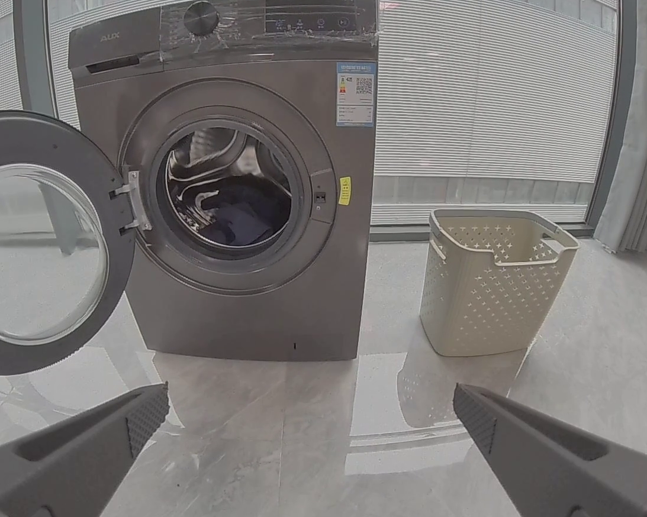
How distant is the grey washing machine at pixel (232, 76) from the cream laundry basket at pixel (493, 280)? 27.5 in
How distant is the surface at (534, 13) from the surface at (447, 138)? 28.3 in
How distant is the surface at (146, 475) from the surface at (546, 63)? 78.7 in
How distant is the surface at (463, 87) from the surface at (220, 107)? 43.2 in
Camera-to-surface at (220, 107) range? 19.2 in
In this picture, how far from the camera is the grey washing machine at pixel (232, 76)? 17.8 in
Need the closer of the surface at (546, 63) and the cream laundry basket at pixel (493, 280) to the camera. The cream laundry basket at pixel (493, 280)
